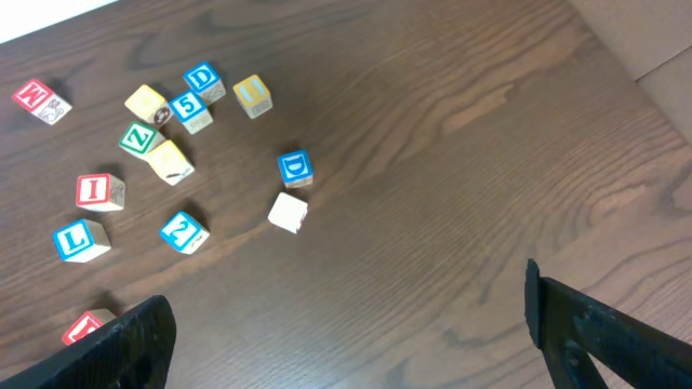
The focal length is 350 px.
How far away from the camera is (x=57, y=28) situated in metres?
0.432

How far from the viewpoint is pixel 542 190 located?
41.6 centimetres

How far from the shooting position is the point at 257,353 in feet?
1.146

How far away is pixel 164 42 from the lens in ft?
1.433

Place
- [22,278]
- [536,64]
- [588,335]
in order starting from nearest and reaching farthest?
[588,335]
[22,278]
[536,64]

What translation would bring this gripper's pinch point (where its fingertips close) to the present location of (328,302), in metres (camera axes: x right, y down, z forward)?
(-0.015, 0.079, 0.272)

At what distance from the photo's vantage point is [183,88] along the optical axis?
422 mm

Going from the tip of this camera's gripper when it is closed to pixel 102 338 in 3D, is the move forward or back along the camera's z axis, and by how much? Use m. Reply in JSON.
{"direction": "back", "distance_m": 0.025}

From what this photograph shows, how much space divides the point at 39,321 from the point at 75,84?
0.266 m

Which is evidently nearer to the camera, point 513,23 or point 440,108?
point 440,108

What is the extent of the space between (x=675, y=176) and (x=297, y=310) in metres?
0.487

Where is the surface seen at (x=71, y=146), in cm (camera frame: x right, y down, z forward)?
(-30.7, -5.3, 39.4)

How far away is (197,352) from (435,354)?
0.788 feet

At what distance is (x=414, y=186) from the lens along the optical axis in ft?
1.338

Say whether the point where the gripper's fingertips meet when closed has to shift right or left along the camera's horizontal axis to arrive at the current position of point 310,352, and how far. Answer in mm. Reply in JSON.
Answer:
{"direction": "left", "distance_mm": 32}

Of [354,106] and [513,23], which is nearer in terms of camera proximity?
[354,106]

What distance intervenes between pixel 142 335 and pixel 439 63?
1.508 ft

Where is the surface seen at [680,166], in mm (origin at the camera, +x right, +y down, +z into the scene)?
(424, -33, 437)

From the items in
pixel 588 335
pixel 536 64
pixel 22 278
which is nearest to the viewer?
pixel 588 335

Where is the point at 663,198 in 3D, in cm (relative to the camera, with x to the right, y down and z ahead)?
(39.1, 0.6, 42.4)

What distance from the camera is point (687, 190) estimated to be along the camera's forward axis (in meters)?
0.428

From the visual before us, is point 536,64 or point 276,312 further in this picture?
point 536,64

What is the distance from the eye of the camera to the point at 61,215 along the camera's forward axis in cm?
37.3

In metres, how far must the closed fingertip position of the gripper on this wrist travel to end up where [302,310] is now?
0.285

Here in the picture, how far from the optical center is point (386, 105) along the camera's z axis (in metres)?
0.434

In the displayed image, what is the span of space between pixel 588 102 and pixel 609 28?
126 millimetres

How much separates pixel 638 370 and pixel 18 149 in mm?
534
